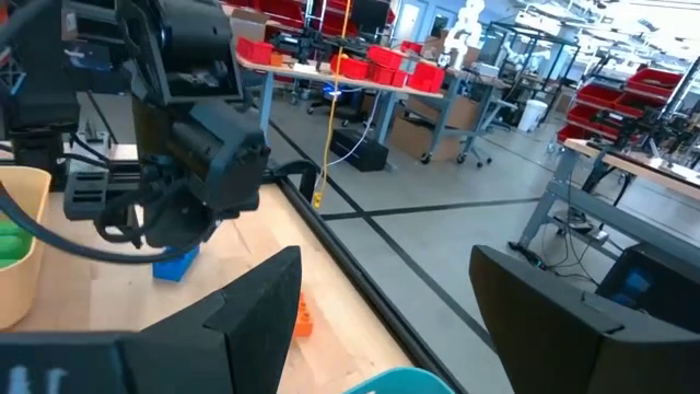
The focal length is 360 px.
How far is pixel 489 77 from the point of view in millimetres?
3444

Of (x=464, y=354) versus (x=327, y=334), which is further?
(x=464, y=354)

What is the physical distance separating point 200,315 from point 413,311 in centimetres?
174.8

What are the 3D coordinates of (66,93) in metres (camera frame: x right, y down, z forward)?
(-0.384, -0.141, 0.472)

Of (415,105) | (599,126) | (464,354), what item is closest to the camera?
(464,354)

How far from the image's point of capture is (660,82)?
380.5 centimetres

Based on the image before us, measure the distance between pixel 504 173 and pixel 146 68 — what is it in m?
4.198

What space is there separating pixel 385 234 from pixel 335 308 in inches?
71.63

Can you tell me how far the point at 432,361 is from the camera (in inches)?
15.26

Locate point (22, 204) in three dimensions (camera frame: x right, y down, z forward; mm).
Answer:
(-392, 6, 419)

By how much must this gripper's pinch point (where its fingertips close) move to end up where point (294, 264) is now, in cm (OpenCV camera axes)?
(-2.6, -0.1, -1.5)

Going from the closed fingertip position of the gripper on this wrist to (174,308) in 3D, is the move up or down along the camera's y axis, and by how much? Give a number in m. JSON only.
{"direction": "down", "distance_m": 0.101}

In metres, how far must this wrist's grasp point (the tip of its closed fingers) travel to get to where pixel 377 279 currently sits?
1.779

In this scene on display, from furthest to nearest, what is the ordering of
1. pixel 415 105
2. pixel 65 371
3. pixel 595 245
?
pixel 415 105
pixel 595 245
pixel 65 371

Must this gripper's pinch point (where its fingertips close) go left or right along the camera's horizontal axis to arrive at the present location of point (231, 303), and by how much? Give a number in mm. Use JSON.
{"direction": "left", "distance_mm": 34}

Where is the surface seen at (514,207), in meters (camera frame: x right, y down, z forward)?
(1.474, 0.078, 3.192)

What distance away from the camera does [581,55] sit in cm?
478.5

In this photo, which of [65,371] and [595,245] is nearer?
[65,371]

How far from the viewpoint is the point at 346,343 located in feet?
1.319

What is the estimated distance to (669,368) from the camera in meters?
0.046

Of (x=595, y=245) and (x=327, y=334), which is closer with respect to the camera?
(x=327, y=334)

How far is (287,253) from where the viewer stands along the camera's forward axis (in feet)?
0.323

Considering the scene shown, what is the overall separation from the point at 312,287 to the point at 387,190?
94.32 inches

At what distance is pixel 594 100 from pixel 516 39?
128.6 cm

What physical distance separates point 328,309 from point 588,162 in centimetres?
273.4

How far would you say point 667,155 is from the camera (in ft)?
7.348

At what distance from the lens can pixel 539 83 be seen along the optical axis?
15.975ft
